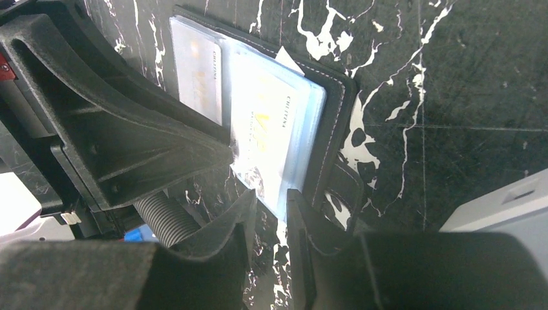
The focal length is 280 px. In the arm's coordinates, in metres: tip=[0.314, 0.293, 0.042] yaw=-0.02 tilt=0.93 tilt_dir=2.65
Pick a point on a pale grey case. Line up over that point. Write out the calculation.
Pale grey case: pixel (504, 206)
Where the gripper would land: (290, 183)
Gap right in the picture ≈ 0.089 m
Gap up in the picture ≈ 0.040 m (measured parallel to the ground, though from here the point appears below the landing spot)
Picture right, in the arm's axes = (cos(yaw), sin(yaw)) = (cos(-0.02), sin(-0.02)) = (1.000, -0.020)
Picture up, in the arm's axes = (-sin(yaw), cos(yaw)) = (0.020, 1.000)
Move = gap right × picture right + gap up × picture up = 0.089 × (1.000, -0.020) + 0.040 × (0.020, 1.000) = (0.090, 0.038) m
New position = tip + move = (0.314, 0.293) + (0.090, 0.038) = (0.404, 0.331) m
Length of the move = √(0.090² + 0.038²) = 0.098 m
Already lined up (within 0.02 m)? 0.098 ≥ 0.02, so no
